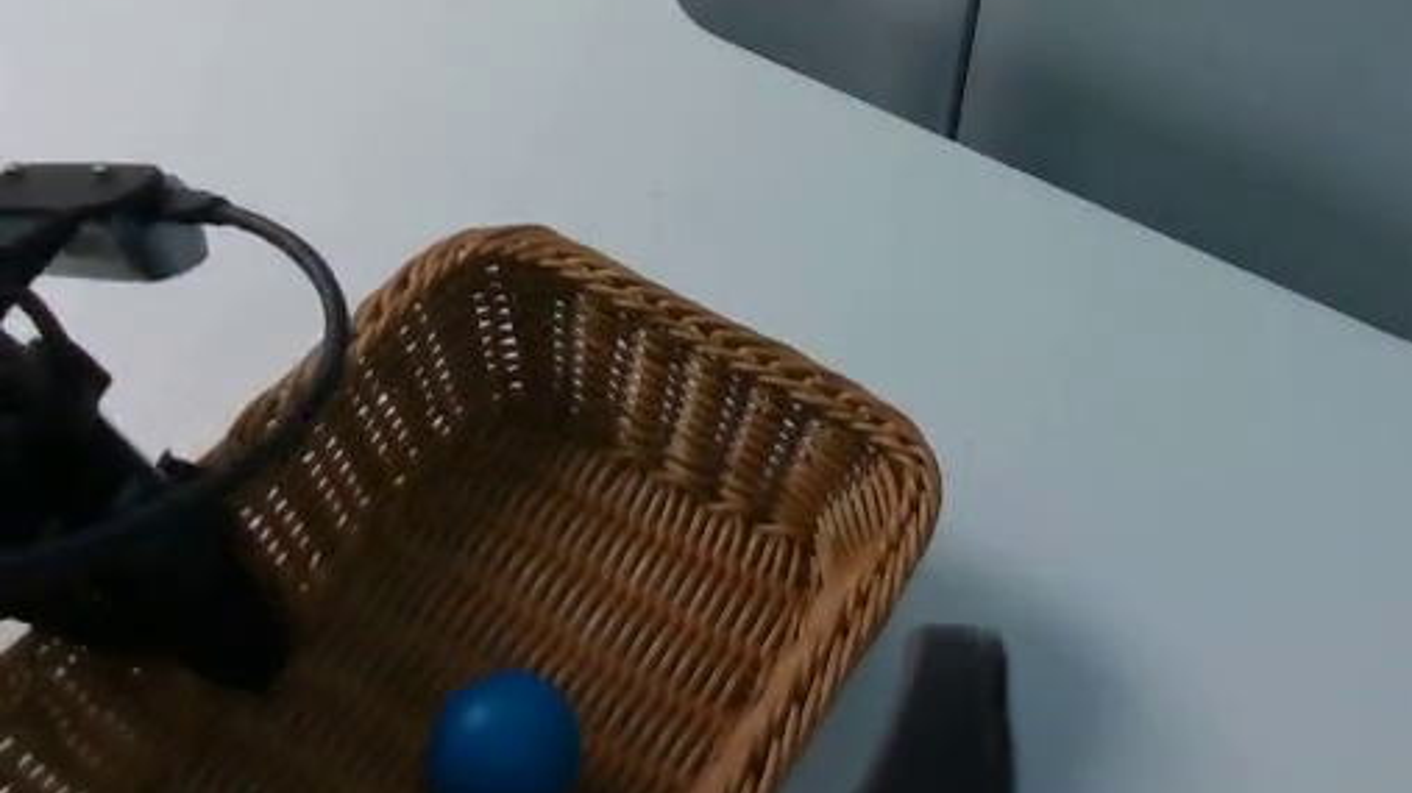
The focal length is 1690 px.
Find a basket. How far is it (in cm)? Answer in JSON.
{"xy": [572, 479], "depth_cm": 58.7}
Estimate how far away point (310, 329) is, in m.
0.630
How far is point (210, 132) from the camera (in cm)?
68.9
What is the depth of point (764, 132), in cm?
72.6
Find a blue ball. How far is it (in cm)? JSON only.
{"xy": [505, 747], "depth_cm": 48.2}
